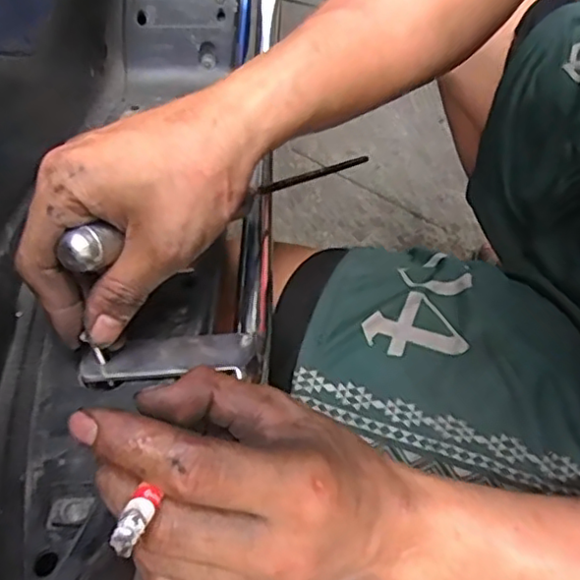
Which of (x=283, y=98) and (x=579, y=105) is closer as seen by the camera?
(x=283, y=98)

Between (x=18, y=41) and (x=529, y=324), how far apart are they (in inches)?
14.42

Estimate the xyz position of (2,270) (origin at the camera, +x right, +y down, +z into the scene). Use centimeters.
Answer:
(-15.0, -1.0, 33.2)

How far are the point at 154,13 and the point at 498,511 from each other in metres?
0.505

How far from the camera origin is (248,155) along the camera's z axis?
0.286 metres

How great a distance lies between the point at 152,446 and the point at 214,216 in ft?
0.370

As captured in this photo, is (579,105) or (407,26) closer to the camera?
(407,26)

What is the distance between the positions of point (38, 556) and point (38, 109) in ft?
0.954

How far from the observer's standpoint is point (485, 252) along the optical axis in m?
0.944

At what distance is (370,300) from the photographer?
406 millimetres

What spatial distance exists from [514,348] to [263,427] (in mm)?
188

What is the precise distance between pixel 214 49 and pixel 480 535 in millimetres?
478

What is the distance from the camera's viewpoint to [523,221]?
0.553 m

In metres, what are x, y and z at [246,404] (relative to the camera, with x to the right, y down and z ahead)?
(-0.018, 0.048, 0.268)

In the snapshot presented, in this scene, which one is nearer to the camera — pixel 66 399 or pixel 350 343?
pixel 66 399

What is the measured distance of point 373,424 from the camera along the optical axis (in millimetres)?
389

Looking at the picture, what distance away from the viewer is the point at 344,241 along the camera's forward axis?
1002mm

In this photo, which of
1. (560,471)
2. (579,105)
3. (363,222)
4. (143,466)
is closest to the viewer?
(143,466)

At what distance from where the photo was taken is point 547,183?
536 millimetres

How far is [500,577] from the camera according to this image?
0.273m

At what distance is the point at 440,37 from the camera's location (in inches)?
13.21

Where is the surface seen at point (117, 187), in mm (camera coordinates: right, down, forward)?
(-73, -44, 267)

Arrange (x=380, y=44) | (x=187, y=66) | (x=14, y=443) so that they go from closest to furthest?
(x=14, y=443) → (x=380, y=44) → (x=187, y=66)
